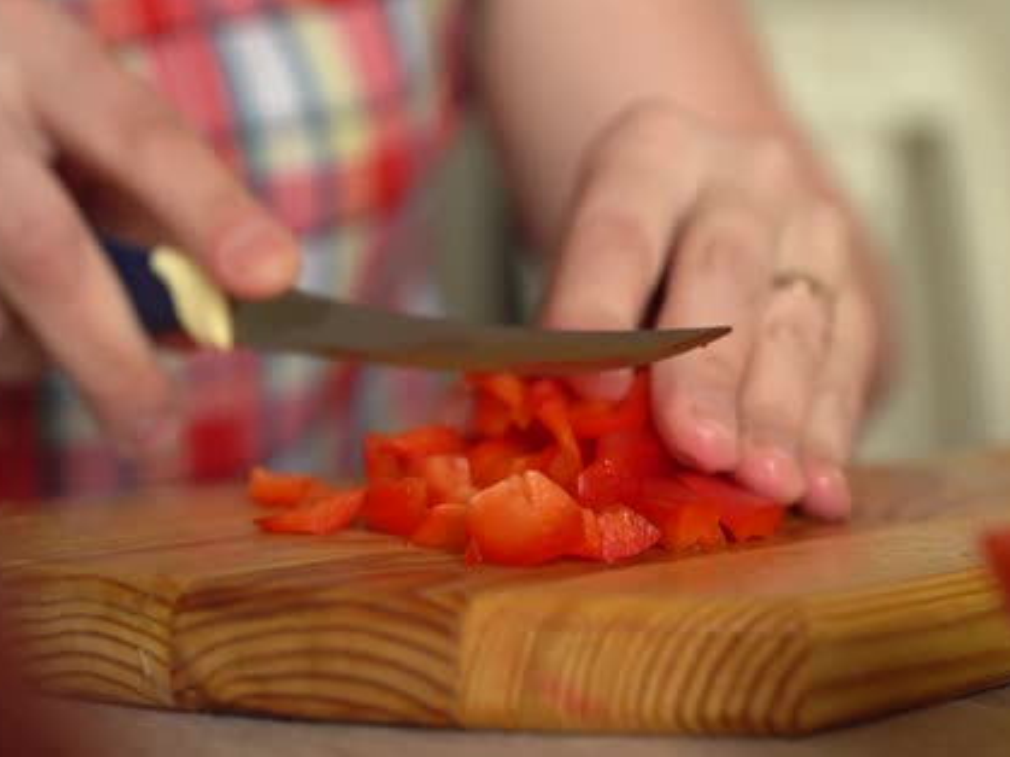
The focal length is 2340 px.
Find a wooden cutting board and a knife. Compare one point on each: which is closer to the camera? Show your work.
Wooden cutting board: pixel (538, 628), depth ≈ 44.7 cm
Knife: pixel (370, 329), depth ≈ 60.3 cm
Depths: 44.7 < 60.3
Closer: wooden cutting board
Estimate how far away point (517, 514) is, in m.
0.498
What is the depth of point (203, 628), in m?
0.470
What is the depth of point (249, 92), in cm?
84.7
